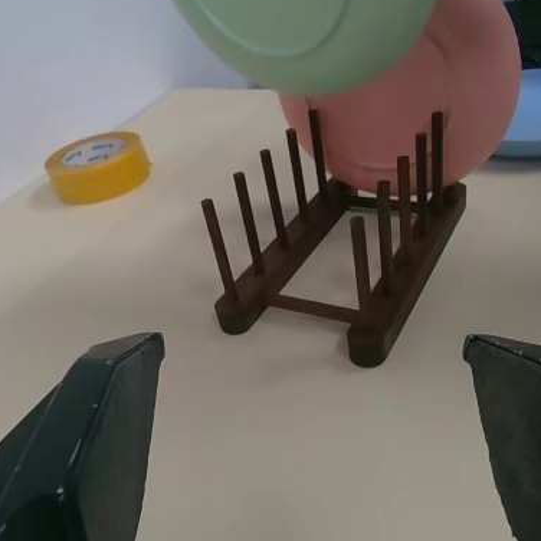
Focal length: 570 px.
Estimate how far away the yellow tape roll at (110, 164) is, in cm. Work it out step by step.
Real size ~ 10.2 cm
Edges: (51, 184), (146, 152)
Size in the image = sqrt((146 - 51)**2 + (184 - 152)**2) = 100 px
Distance from the camera = focal length * real size / size in the image = 570 * 10.2 / 100 = 58.1 cm
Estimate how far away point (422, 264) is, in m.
0.365
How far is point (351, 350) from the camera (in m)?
0.324
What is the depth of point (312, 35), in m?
0.296
